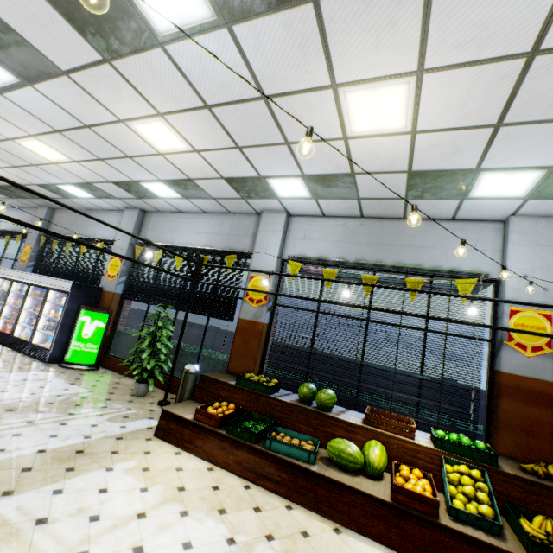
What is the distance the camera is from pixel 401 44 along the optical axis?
2.58 meters

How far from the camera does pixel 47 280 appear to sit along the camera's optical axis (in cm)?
828

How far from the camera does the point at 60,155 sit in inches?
249

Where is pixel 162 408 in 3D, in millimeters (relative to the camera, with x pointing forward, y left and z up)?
(4773, 1962, -2275)

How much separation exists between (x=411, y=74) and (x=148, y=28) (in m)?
2.80

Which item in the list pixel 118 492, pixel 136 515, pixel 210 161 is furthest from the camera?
pixel 210 161

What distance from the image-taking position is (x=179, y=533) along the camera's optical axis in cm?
282

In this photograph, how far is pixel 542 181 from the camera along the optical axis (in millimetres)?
3996

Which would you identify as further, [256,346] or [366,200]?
[256,346]

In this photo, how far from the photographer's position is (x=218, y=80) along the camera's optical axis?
3.40 m

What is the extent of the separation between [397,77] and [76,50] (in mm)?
3796

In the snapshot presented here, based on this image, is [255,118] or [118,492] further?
[255,118]

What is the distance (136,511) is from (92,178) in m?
7.45

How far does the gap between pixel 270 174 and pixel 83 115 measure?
3.27 m

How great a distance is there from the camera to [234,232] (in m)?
7.58

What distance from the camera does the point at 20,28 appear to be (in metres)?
3.23

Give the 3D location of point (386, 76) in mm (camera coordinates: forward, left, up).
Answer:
(2914, -1161, 2108)

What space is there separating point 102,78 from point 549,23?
15.9 ft

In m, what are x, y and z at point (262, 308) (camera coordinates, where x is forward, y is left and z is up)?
(6.46, 0.33, -0.76)

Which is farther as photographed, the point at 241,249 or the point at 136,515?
the point at 241,249

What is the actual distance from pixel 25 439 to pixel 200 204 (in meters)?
5.79

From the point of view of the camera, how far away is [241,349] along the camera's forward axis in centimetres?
642

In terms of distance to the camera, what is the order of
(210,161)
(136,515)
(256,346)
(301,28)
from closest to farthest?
(301,28)
(136,515)
(210,161)
(256,346)
